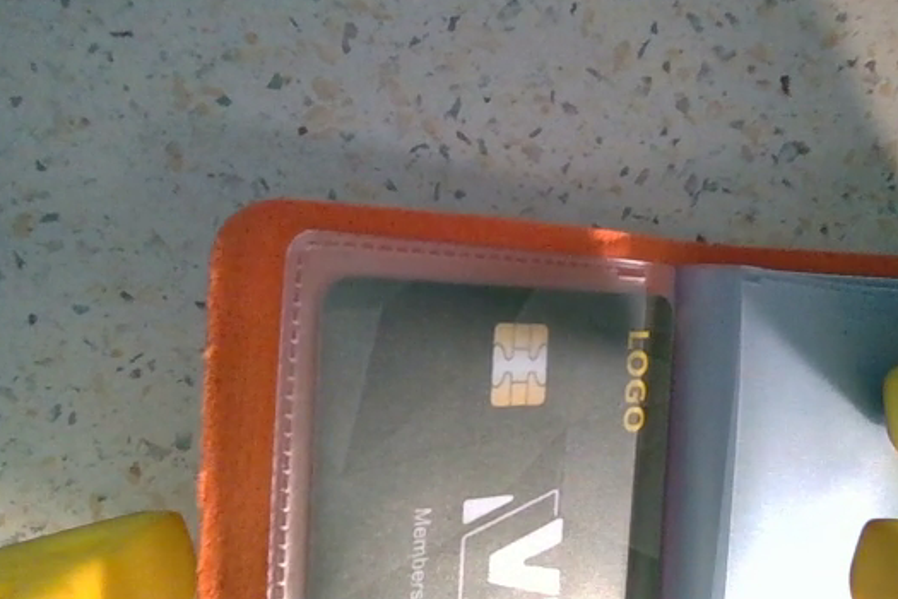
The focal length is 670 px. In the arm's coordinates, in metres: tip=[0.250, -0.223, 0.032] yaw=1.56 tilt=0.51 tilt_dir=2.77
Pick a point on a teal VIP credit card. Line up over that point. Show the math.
Teal VIP credit card: pixel (486, 485)
Going straight down, the gripper lands at: (518, 549)
Offset right in the image ≈ -0.005 m
Offset up in the image ≈ 0.010 m
Image right, in the arm's axes = (cos(yaw), sin(yaw)) = (cos(1.56), sin(1.56)) = (0.011, 1.000)
Image up, in the arm's axes = (-sin(yaw), cos(yaw)) = (-1.000, 0.011)
Move = offset right × image right + offset up × image up = -0.005 × (0.011, 1.000) + 0.010 × (-1.000, 0.011) = (-0.010, -0.005) m
New position = tip + move = (0.250, -0.223) + (-0.010, -0.005) = (0.240, -0.228) m
Length of the move = √((-0.010)² + (-0.005)²) = 0.011 m
Lined up already (within 0.02 m)? 0.011 < 0.02, so yes
